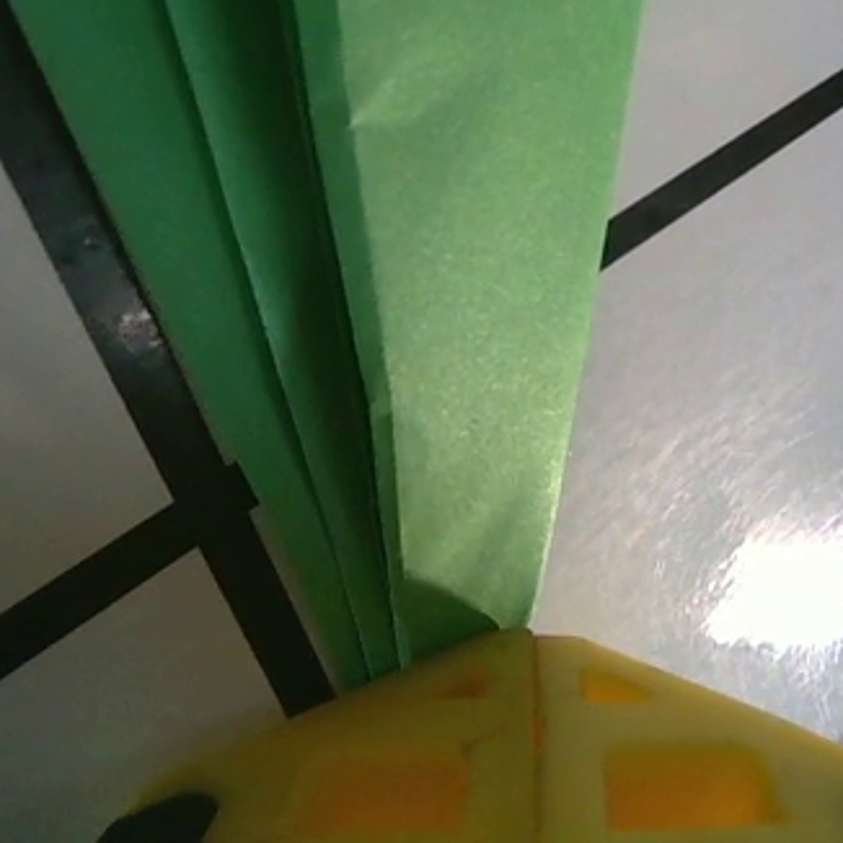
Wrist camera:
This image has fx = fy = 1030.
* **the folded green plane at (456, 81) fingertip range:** 5.7 cm
